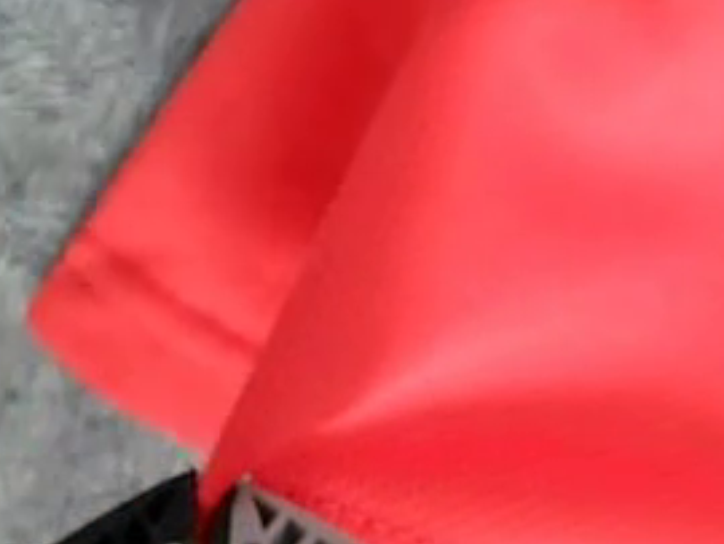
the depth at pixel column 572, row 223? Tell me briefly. In this image, the depth of pixel column 572, row 223 is roughly 6.2 in.
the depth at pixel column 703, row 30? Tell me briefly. In this image, the depth of pixel column 703, row 30 is roughly 6.0 in.
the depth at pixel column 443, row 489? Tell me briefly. In this image, the depth of pixel column 443, row 489 is roughly 6.4 in.
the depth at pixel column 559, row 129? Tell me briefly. In this image, the depth of pixel column 559, row 129 is roughly 6.0 in.
